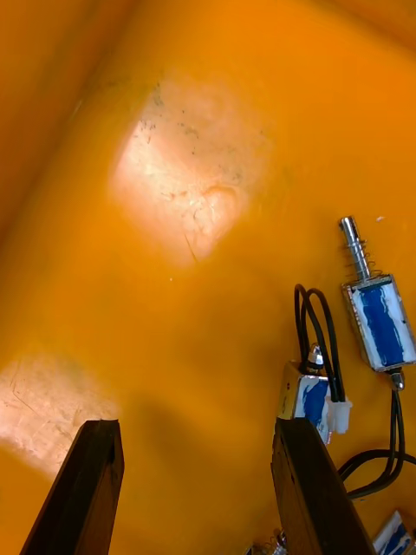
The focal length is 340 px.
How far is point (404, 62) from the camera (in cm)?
11.9
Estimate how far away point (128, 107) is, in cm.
13.1
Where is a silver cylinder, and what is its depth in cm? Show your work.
Location: (351, 234)
Endpoints: (345, 217), (367, 279)
Apparent size = sqrt((367 - 345)**2 + (279 - 217)**2) = 66 px
Actual size ~ 2.3 cm
Distance = focal length * actual size / apparent size = 340 * 2.3 / 66 = 11.8 cm
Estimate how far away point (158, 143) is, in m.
0.130
